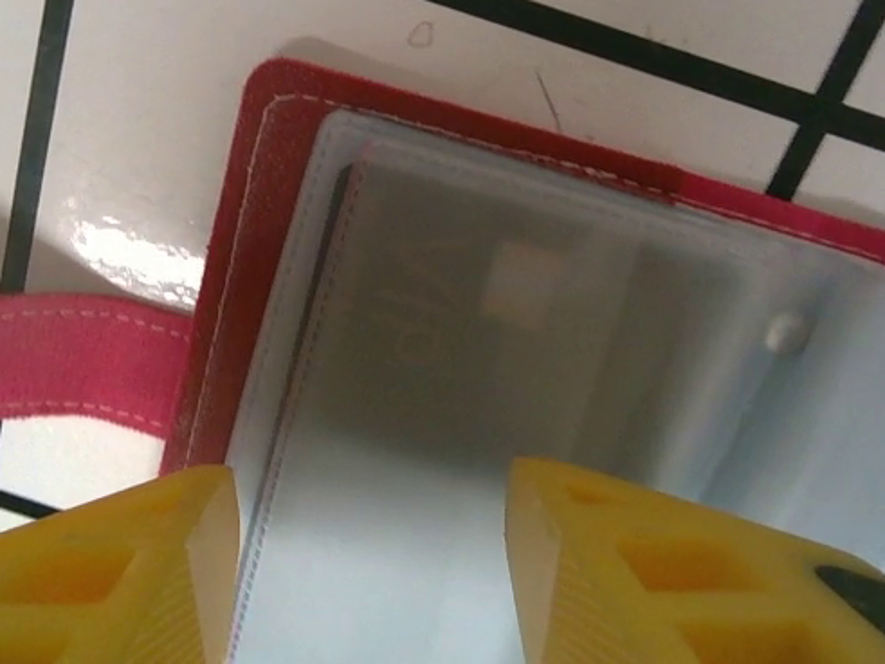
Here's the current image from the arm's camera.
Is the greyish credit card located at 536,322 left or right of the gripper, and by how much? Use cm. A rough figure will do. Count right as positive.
2
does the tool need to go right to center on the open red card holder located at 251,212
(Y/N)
N.
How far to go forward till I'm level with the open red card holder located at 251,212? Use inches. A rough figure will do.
1
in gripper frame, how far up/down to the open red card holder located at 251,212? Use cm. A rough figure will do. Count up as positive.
3
